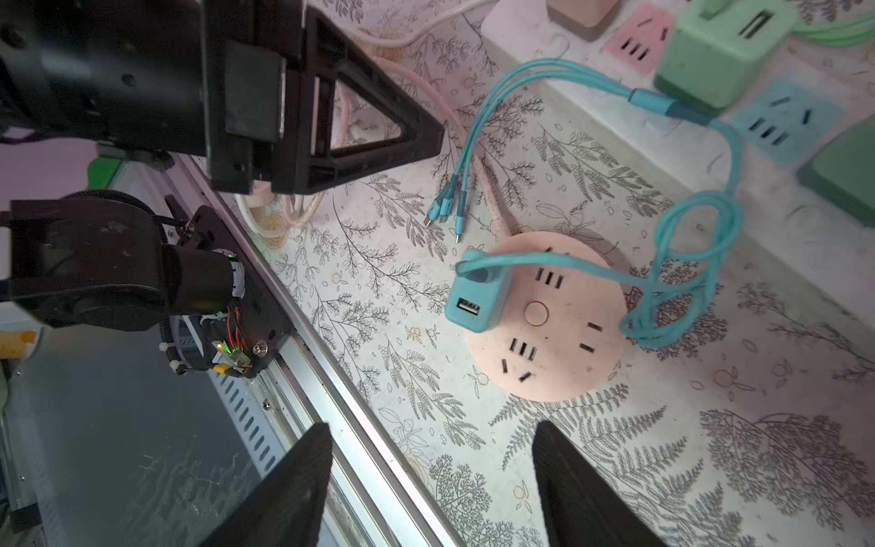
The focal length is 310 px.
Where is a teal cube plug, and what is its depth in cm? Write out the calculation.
Pixel: (478, 293)
Edges: (467, 329), (486, 268)
Size in pixels = √((486 − 467)² + (329 − 268)²) = 64 px
Physical size ≈ 3.3 cm
Depth = focal length × physical size ÷ size in pixels = 310 × 3.3 ÷ 64 = 16.0 cm
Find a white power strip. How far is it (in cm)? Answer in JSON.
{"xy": [679, 156], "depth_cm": 17.5}
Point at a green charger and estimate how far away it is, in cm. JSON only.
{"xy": [727, 35], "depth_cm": 13.4}
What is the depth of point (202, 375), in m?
0.341
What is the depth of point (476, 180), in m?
0.251
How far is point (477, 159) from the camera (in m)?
0.250
